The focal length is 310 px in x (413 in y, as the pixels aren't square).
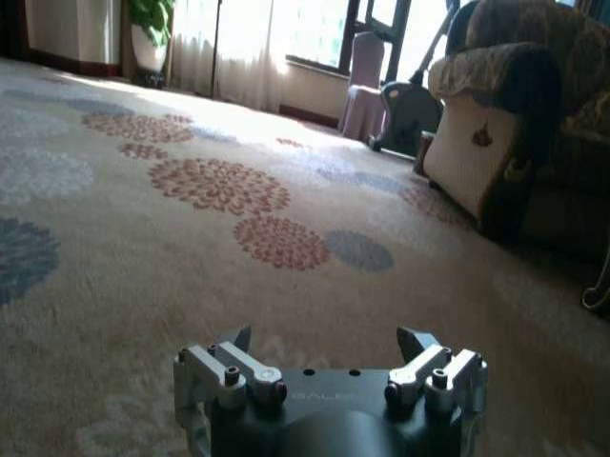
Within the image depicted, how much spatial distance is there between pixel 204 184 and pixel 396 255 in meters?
0.767

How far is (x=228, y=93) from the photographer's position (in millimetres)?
3721

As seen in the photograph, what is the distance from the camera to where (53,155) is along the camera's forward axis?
1.124m

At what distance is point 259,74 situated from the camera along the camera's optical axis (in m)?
3.634

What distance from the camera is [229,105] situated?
132.65 inches

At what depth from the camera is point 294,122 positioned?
3.369 metres

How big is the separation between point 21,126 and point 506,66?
2.058m

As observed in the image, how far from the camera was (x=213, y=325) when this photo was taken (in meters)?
0.607

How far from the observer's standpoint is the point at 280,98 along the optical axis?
3.804m

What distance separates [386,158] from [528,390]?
228.4cm

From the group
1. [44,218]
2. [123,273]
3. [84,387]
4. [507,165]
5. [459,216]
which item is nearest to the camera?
[84,387]

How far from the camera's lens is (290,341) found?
2.025 feet

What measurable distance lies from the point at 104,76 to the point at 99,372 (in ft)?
11.370

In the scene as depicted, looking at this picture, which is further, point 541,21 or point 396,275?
point 541,21

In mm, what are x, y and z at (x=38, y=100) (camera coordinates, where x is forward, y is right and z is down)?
(1721, -1509, -543)

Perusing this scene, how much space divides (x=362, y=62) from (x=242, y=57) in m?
1.417

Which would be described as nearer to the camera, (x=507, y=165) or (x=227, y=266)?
(x=227, y=266)

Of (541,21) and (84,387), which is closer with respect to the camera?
(84,387)

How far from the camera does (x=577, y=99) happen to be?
181.0cm

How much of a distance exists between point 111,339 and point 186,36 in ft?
12.337

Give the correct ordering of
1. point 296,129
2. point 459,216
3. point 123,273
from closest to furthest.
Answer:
1. point 123,273
2. point 459,216
3. point 296,129

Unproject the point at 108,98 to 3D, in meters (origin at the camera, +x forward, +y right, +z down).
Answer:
(2.213, -1.443, -0.711)

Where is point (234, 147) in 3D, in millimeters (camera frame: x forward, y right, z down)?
(1836, -436, -371)
